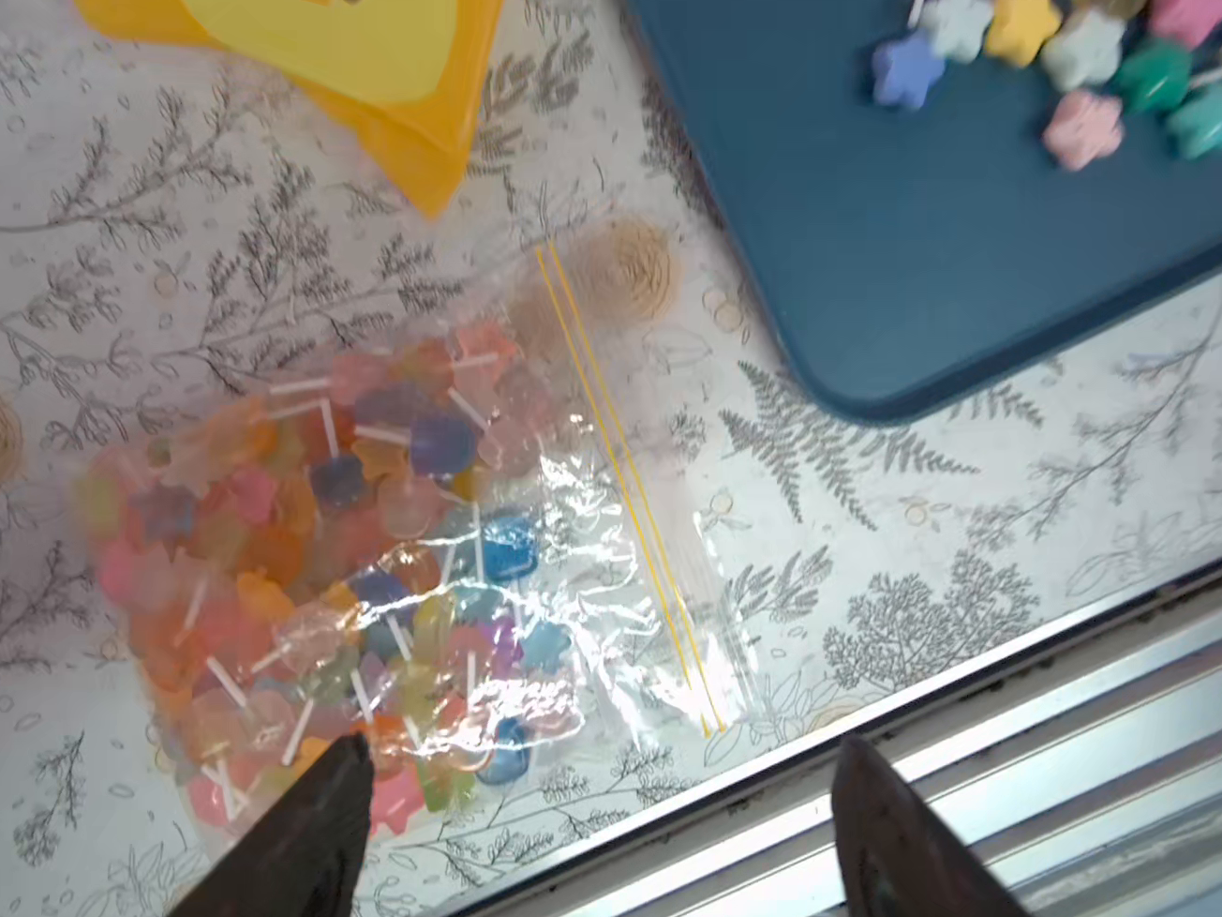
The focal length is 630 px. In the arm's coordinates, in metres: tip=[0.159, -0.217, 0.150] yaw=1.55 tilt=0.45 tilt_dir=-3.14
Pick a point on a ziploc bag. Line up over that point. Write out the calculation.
Ziploc bag: pixel (398, 556)
Going straight down, the gripper lands at: (610, 539)
Gap right in the image ≈ -0.075 m
Gap up in the image ≈ -0.003 m
Image right, in the arm's axes = (cos(yaw), sin(yaw)) = (cos(1.55), sin(1.55)) = (0.021, 1.000)
Image up, in the arm's axes = (-sin(yaw), cos(yaw)) = (-1.000, 0.021)
Move = gap right · image right + gap up · image up = -0.075 · (0.021, 1.000) + (-0.003) · (-1.000, 0.021) = (0.001, -0.075) m
Goal = tip + move = (0.159, -0.217) + (0.001, -0.075) = (0.160, -0.292) m
Distance to move = √(0.001² + (-0.075)²) = 0.075 m
Lined up already (within 0.02 m)? 0.075 ≥ 0.02, so no
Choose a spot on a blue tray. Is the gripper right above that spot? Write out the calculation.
Blue tray: pixel (936, 259)
Going straight down, the gripper lands at: (610, 539)
Gap right in the image ≈ 0.119 m
Gap up in the image ≈ 0.096 m
Image right, in the arm's axes = (cos(yaw), sin(yaw)) = (cos(1.55), sin(1.55)) = (0.021, 1.000)
Image up, in the arm's axes = (-sin(yaw), cos(yaw)) = (-1.000, 0.021)
Move = gap right · image right + gap up · image up = 0.119 · (0.021, 1.000) + 0.096 · (-1.000, 0.021) = (-0.094, 0.121) m
Goal = tip + move = (0.159, -0.217) + (-0.094, 0.121) = (0.065, -0.096) m
Distance to move = √((-0.094)² + 0.121²) = 0.153 m
Lined up (within 0.02 m)? 0.153 ≥ 0.02, so no
